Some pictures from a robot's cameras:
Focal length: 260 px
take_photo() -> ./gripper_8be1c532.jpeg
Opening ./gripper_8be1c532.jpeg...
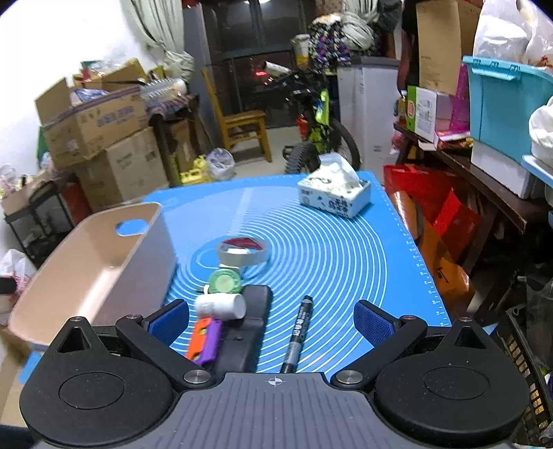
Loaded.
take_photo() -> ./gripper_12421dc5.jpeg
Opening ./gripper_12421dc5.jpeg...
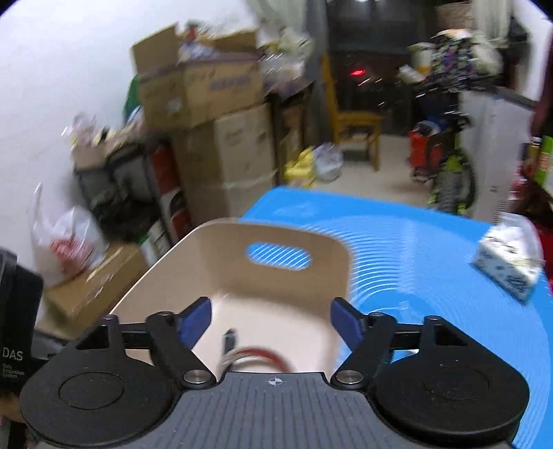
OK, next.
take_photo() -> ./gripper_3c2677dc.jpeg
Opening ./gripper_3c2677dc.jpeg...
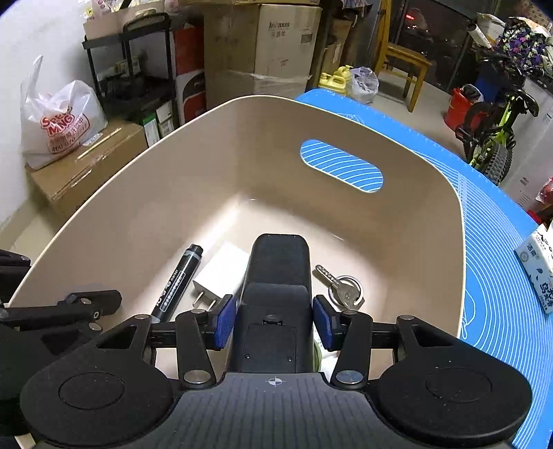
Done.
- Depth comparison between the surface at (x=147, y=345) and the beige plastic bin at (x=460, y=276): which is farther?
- the beige plastic bin at (x=460, y=276)
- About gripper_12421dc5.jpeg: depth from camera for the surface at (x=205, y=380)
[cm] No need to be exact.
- 6 cm
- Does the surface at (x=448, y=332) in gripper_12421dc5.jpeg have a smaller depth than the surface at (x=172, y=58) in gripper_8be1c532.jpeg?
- yes
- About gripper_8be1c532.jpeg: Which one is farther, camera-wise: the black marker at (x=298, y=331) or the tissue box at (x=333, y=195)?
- the tissue box
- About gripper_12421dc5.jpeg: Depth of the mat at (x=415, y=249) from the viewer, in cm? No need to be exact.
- 43 cm
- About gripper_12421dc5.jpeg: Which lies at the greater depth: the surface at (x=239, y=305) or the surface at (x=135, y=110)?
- the surface at (x=135, y=110)
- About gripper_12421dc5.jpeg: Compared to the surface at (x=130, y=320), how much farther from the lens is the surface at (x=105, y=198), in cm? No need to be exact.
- 75 cm
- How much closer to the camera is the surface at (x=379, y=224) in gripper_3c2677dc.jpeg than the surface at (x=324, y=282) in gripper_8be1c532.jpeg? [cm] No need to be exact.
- 14 cm
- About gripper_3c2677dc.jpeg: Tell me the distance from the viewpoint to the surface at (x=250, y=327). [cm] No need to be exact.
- 12 cm
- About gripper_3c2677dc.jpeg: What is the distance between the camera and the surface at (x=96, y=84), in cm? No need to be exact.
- 69 cm
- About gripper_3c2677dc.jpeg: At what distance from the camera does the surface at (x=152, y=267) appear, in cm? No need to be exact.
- 20 cm
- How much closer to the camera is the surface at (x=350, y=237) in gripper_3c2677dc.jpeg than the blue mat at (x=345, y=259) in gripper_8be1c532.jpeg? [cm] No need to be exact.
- 15 cm
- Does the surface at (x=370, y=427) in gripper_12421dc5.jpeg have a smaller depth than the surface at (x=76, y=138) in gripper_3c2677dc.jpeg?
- yes
